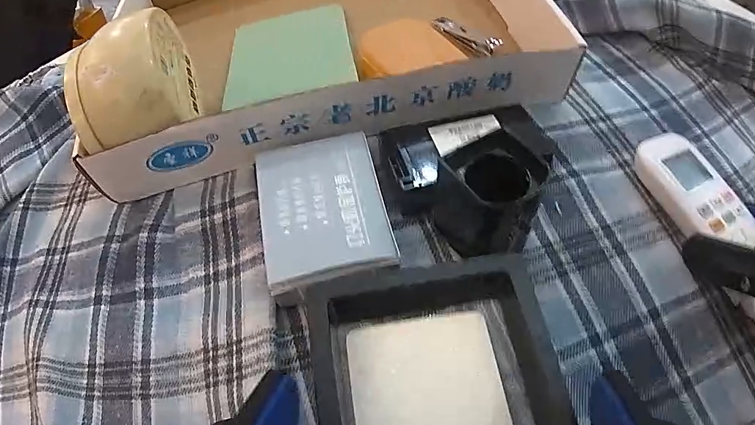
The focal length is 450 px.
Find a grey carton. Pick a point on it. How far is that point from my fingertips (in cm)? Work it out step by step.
Where the fingertips would meet: at (444, 372), depth ≈ 13.1 cm
Grey carton: at (324, 215), depth ≈ 16.0 cm
Forward = object depth − fingertip depth = 16.0 − 13.1 = 2.9 cm
Right of the fingertips ≈ -4.4 cm
Down from the fingertips ≈ -4.9 cm
Total distance = √(forward² + right² + down²) = √(2.9² + (-4.4)² + (-4.9)²) = 7.2 cm
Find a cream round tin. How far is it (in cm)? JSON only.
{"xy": [129, 90], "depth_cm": 13.7}
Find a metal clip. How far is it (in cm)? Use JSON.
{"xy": [467, 34], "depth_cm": 24.6}
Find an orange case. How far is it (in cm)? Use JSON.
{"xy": [405, 53], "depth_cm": 20.7}
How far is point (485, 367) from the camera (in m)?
0.134
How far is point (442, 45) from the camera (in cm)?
21.2
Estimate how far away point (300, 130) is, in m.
0.183
